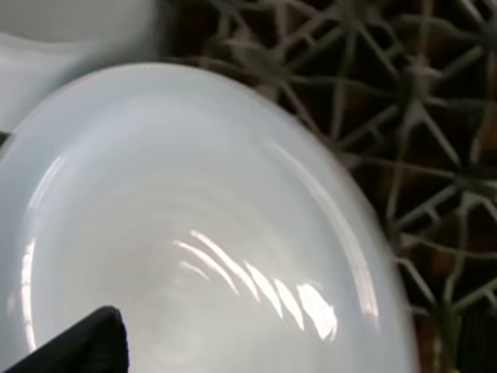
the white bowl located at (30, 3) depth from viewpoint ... 0.21 m
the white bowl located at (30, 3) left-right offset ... Left 0.11 m
